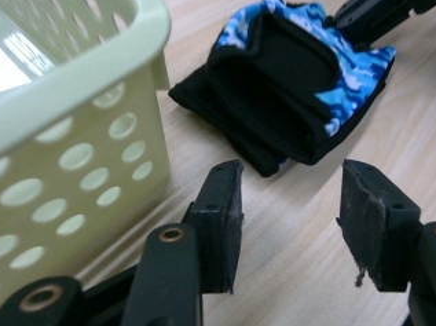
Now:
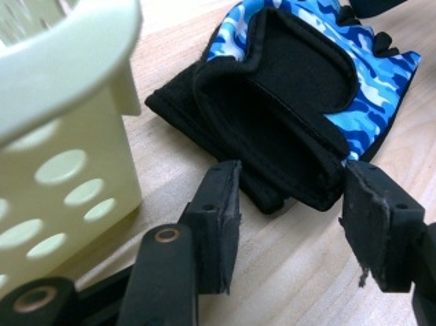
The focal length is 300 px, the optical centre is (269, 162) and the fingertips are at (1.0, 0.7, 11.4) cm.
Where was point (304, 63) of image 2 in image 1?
[295, 55]
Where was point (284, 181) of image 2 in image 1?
[279, 144]
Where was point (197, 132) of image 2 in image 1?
[209, 113]
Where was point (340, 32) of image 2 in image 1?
[325, 32]
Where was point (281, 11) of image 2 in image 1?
[275, 15]
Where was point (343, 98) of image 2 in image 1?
[327, 81]
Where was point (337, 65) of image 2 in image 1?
[322, 57]
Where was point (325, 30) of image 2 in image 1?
[312, 30]
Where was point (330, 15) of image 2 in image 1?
[317, 21]
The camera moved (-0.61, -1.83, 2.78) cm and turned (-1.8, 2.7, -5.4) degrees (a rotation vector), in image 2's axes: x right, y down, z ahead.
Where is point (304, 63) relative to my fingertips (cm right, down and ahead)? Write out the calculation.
Match in image 1: (295, 55)
Lens distortion: small, but the parallax is too slight for a reliable depth
Depth by eye ~ 11.8 cm
Right of the camera = (x - centre x) * depth / focal length = (304 - 269) * 11.8 / 300 = 1.4 cm
Down from the camera = (y - centre y) * depth / focal length = (63 - 162) * 11.8 / 300 = -3.9 cm
Offset = (right, down, depth) - fingertips = (1.4, -3.9, 11.8) - (1.0, 0.7, 11.4) = (0.4, -4.6, 0.4) cm
Between the fingers? no
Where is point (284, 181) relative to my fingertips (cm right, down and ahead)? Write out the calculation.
Match in image 1: (279, 144)
Lens distortion: small
With the camera's turn undone = (279, 144) rotated by (1.8, -2.7, 5.4) degrees = (267, 135)
Disparity in y = 135 - 181 = -46 px
Pixels from centre = 135 - 162 = -27 px
Depth = (focal length * move down - pixels from centre * move ahead) / disparity = (300 * (-1.83) - (-27) * 2.78) / (-46) = (-549 - (-75.06)) / (-46) = -473.94 / (-46) = 10.3 cm
Right of the camera = (x - centre x) * depth / focal length = (284 - 269) * 10.3 / 300 = 0.5 cm
Down from the camera = (y - centre y) * depth / focal length = (181 - 162) * 10.3 / 300 = 0.7 cm
Offset = (right, down, depth) - fingertips = (0.5, 0.7, 10.3) - (1.0, 0.7, 11.4) = (-0.5, 0.0, -1.1) cm
Between the fingers? yes
